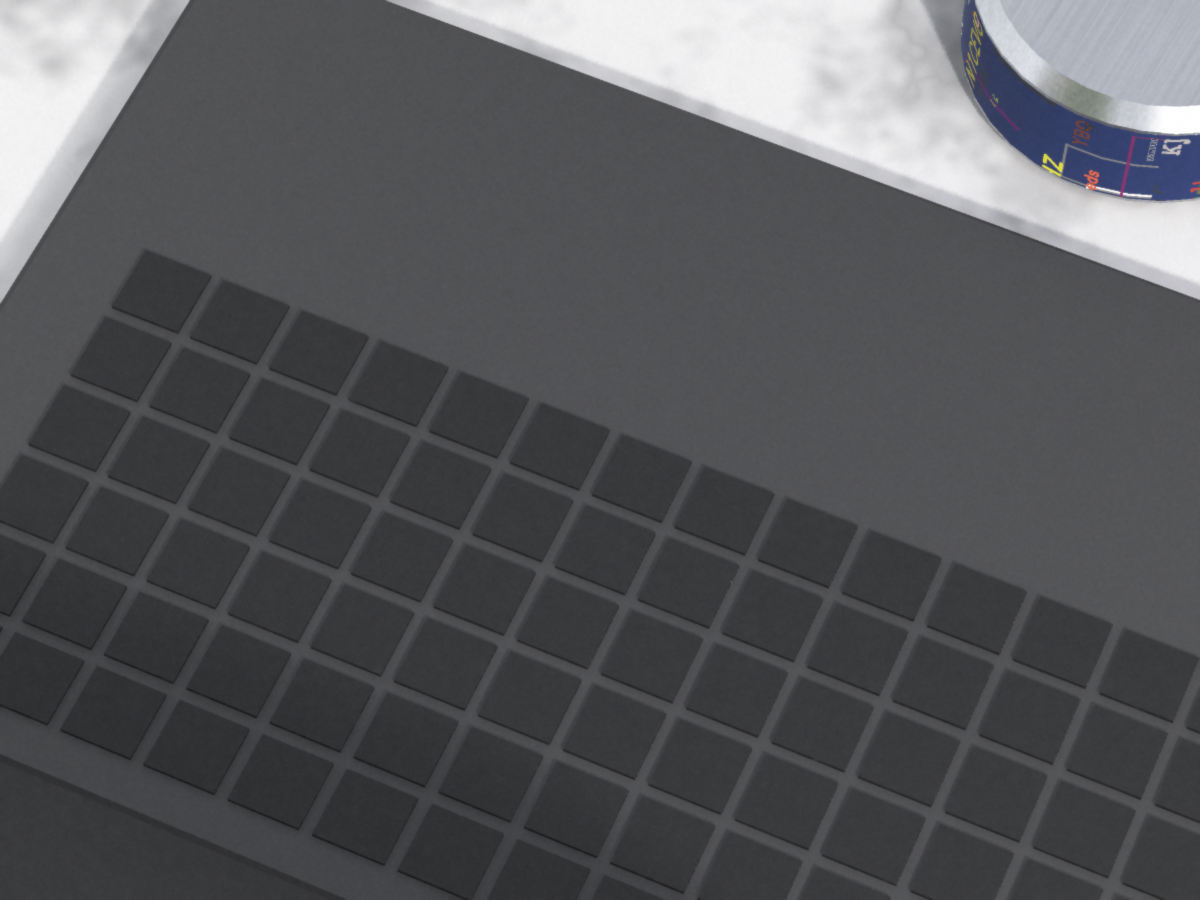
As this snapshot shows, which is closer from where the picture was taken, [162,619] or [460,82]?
[162,619]

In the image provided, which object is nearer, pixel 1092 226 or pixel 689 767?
pixel 689 767

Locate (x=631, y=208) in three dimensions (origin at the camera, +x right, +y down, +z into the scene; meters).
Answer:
(0.007, -0.053, 0.868)

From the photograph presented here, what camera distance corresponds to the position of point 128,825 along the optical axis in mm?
773

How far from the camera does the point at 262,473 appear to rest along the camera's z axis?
32.73 inches

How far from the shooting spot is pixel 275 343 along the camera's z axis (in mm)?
849

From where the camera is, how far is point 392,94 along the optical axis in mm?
883

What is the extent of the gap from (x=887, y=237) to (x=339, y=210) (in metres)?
0.121

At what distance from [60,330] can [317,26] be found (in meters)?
0.097

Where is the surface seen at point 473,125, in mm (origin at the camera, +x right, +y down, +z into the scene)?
(-28, -72, 879)

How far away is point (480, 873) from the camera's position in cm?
78.5

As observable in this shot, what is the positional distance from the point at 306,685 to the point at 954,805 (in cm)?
13.4

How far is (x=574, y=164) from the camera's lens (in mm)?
874

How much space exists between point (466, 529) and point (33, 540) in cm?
9.1

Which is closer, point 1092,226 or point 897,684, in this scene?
point 897,684

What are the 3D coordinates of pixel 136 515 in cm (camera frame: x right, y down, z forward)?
(-9.7, 1.4, 82.6)

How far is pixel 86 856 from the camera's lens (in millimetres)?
730

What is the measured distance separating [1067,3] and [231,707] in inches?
9.56

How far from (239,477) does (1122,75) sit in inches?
8.31

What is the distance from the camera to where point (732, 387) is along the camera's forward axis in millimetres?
844

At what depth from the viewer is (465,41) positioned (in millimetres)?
891
